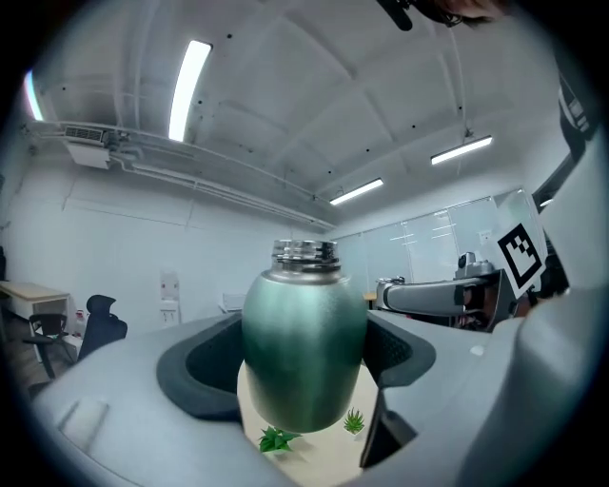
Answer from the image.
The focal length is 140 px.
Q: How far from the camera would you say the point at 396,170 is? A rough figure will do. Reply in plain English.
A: From the lens, the point at 396,170 is about 295 cm away.
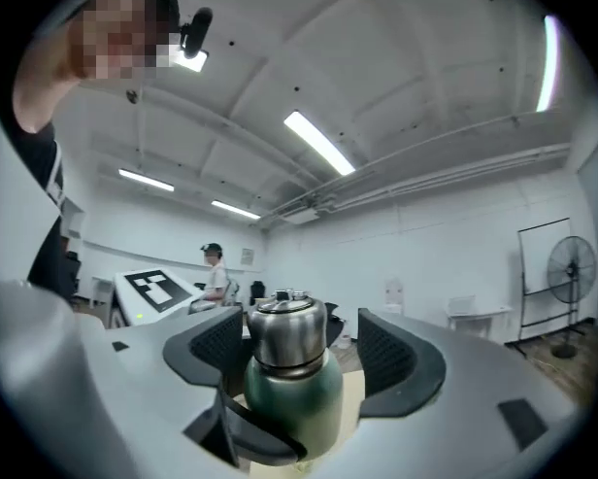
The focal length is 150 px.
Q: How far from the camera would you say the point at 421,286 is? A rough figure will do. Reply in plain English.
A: From the lens, the point at 421,286 is about 187 cm away.
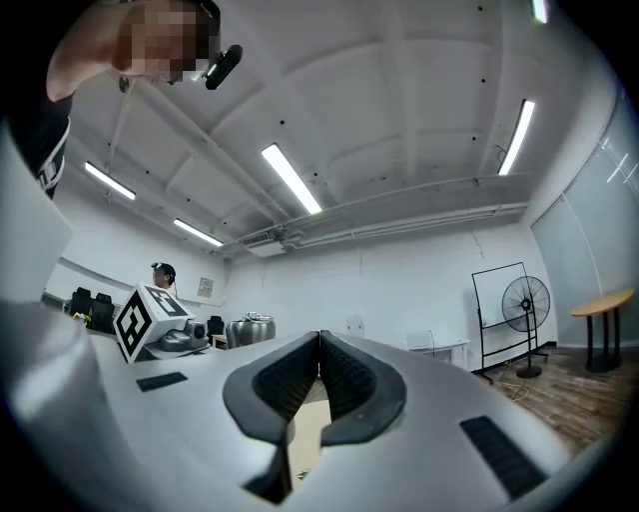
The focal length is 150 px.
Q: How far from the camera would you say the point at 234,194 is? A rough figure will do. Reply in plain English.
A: From the lens, the point at 234,194 is about 262 cm away.
